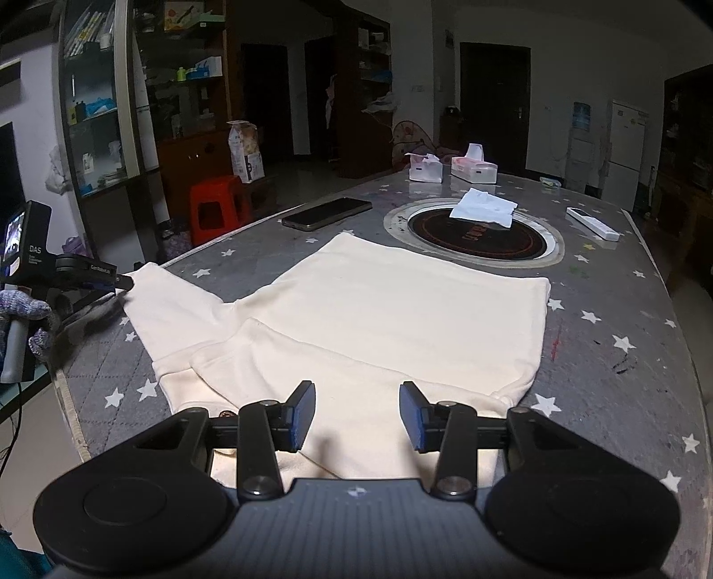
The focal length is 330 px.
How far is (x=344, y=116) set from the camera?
3451 mm

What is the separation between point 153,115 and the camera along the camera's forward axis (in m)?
1.565

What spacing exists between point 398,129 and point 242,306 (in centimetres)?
428.7

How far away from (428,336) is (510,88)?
4974 mm

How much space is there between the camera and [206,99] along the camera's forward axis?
1.972 metres

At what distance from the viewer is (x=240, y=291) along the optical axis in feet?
1.196

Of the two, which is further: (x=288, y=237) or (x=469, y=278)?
(x=288, y=237)

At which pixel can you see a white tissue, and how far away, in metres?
(484,208), 0.596 metres

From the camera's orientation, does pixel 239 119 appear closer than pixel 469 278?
No

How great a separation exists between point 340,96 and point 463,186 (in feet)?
11.174

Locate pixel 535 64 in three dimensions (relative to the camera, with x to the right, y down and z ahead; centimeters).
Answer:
(246.7, -335.8, 311.8)

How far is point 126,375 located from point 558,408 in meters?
0.368

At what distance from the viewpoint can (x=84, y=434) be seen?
189 mm

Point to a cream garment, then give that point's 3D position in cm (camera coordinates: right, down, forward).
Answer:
(383, 311), at (2.5, 0.3, 31.3)

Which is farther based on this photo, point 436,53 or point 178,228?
point 436,53

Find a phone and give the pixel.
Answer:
(328, 214)

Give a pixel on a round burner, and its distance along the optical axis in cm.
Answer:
[476,234], 50.2 cm

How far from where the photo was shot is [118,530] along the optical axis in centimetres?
3.4

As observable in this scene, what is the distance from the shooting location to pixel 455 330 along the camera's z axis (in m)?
0.285

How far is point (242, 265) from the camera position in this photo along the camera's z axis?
420 millimetres

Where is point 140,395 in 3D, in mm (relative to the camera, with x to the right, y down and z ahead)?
(-182, 74, 230)

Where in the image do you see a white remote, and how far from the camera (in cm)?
(592, 224), 52.7 cm
